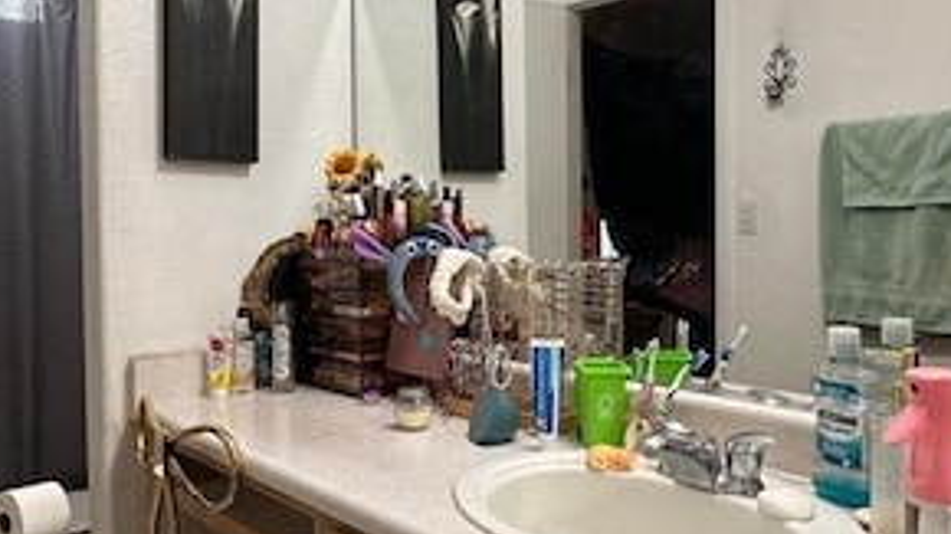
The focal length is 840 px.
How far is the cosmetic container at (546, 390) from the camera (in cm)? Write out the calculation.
Endpoints: (547, 339), (543, 440)
Real size ≈ 16.0 cm
Size in pixels = √((547 − 543)² + (440 − 339)²) = 101 px
Distance from the camera = focal length × real size ÷ size in pixels = 840 × 16.0 ÷ 101 = 133.1 cm
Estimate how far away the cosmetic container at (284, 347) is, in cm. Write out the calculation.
Endpoints: (283, 302), (283, 391)
Real size ≈ 18.7 cm
Size in pixels = 391 − 302 = 89 px
Distance from the camera = focal length × real size ÷ size in pixels = 840 × 18.7 ÷ 89 = 176.5 cm
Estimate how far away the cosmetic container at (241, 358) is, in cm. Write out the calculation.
Endpoints: (240, 311), (242, 393)
Real size ≈ 17.1 cm
Size in pixels = √((242 − 240)² + (393 − 311)²) = 82 px
Distance from the camera = focal length × real size ÷ size in pixels = 840 × 17.1 ÷ 82 = 175.2 cm
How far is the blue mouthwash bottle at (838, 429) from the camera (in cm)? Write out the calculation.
Endpoints: (840, 324), (840, 507)
Real size ≈ 22.5 cm
Size in pixels = 507 − 324 = 183 px
Distance from the camera = focal length × real size ÷ size in pixels = 840 × 22.5 ÷ 183 = 103.3 cm
